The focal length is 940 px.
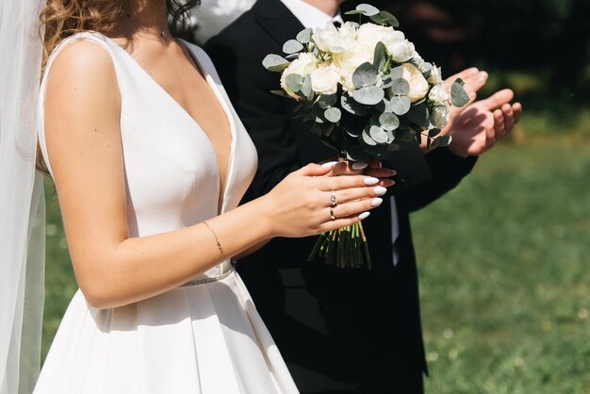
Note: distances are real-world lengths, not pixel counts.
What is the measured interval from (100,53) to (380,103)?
72 centimetres

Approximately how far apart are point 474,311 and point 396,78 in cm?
474

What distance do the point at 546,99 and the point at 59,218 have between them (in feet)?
40.8

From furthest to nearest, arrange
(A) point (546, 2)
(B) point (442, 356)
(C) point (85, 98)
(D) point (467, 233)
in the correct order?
(A) point (546, 2), (D) point (467, 233), (B) point (442, 356), (C) point (85, 98)

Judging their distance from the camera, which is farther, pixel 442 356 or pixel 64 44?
pixel 442 356

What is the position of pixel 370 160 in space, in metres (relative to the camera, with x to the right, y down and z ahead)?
(0.21, -0.10, 2.56)

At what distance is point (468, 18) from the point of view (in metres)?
20.2

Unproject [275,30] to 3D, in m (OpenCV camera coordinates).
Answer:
(-0.07, -0.58, 3.24)

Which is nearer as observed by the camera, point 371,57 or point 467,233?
point 371,57

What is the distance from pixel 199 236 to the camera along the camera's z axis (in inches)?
91.1

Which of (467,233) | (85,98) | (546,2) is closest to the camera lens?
(85,98)

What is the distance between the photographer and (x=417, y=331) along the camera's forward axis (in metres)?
3.48

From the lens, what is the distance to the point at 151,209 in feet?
7.80

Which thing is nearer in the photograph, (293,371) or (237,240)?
(237,240)

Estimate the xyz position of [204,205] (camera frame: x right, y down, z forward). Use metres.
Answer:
(-0.24, 0.02, 2.51)

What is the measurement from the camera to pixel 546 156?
14766 mm

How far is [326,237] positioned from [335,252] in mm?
56

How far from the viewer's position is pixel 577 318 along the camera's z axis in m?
6.61

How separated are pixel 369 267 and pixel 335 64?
2.08 feet

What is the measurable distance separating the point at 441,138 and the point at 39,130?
3.69 ft

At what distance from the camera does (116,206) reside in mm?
2262

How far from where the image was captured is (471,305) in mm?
7004

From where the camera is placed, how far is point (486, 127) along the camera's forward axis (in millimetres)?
3381
